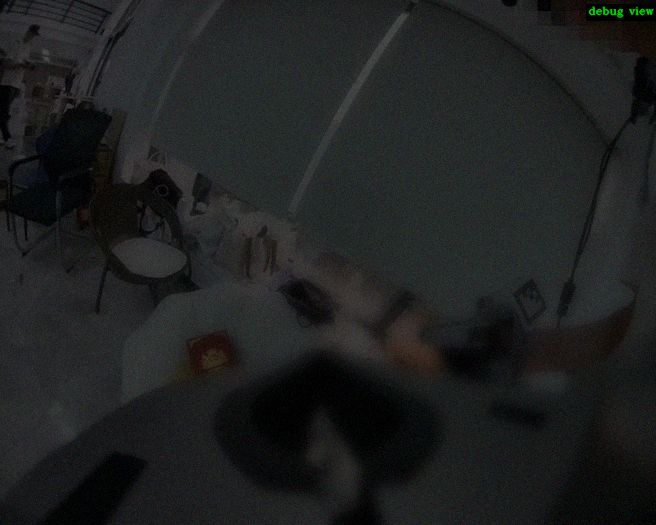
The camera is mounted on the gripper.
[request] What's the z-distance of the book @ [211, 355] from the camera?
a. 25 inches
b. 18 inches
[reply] a
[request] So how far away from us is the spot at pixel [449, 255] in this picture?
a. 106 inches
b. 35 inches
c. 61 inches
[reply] b
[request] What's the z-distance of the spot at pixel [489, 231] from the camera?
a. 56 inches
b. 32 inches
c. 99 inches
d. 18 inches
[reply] b
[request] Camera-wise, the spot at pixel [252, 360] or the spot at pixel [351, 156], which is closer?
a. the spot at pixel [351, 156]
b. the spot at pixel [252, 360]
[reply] b
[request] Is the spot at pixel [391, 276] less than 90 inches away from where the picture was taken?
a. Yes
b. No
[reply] a
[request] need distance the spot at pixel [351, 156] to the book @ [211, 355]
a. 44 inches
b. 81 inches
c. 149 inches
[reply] a
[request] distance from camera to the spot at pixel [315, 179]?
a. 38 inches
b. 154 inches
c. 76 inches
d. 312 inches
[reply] a
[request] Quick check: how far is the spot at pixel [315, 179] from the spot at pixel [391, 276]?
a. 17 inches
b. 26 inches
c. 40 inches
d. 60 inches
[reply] b
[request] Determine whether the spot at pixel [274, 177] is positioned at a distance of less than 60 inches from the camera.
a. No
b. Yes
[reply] b
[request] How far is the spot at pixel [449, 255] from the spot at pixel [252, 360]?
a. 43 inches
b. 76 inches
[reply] a
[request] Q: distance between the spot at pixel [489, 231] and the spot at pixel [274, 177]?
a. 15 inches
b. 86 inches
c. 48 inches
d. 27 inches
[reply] c
